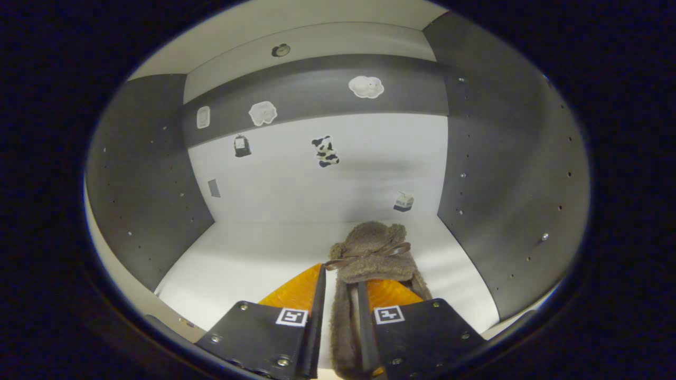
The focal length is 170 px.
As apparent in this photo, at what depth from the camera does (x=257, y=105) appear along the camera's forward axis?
0.214 m

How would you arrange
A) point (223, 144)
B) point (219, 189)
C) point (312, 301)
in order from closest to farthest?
point (312, 301) < point (223, 144) < point (219, 189)

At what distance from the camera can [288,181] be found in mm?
275

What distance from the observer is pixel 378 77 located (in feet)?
0.626

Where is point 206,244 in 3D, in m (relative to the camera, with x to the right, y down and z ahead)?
(-0.266, 0.114, 0.250)

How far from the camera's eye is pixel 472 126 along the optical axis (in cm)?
15.5

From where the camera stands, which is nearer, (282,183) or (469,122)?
(469,122)

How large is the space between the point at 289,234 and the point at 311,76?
0.976ft

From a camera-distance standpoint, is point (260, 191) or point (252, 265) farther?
point (260, 191)

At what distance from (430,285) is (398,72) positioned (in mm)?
334

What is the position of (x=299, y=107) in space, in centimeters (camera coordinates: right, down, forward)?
(-5.9, -14.5, 21.8)

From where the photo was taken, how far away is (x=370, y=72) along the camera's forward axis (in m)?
0.188

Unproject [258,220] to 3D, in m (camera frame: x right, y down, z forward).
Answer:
(-0.165, 0.062, 0.317)

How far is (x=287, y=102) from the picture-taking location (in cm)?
21.4

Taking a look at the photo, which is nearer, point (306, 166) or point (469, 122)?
point (469, 122)

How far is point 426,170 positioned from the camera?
25.6cm

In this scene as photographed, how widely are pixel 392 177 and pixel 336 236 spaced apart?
142 millimetres

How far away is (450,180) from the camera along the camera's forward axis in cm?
24.2

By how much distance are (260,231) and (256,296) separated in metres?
0.159

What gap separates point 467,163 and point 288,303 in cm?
26.7

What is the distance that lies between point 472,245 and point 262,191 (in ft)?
1.171

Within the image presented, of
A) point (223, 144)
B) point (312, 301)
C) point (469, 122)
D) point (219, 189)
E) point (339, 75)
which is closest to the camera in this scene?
point (312, 301)

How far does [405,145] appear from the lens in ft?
0.786
